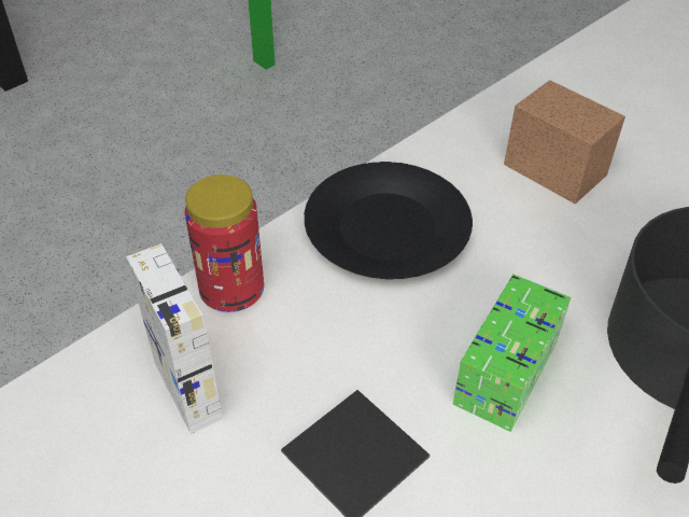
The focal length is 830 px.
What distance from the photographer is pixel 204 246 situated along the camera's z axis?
2.814ft

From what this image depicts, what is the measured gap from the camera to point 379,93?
2.692 meters

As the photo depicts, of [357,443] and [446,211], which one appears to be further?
[446,211]

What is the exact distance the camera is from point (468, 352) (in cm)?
80.5

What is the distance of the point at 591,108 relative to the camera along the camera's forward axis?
1.040 meters

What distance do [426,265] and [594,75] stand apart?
0.498m

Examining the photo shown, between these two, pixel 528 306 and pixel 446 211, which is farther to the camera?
pixel 446 211

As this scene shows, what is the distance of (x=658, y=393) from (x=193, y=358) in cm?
47.4

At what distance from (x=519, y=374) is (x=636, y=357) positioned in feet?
0.494

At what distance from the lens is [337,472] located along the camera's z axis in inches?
31.33

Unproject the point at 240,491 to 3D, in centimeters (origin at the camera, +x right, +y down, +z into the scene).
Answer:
(-9.9, 22.1, 78.7)

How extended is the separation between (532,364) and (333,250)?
0.294 metres

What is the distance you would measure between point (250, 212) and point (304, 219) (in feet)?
0.549

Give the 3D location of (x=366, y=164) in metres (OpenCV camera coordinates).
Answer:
(0.029, -0.123, 1.085)

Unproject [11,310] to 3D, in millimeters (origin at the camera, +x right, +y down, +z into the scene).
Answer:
(-827, 130, 2059)

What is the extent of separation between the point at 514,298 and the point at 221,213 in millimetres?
311

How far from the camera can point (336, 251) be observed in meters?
0.986

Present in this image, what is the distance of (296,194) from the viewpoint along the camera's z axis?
2358 mm

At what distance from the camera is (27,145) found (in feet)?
8.192

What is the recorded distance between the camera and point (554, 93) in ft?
3.484
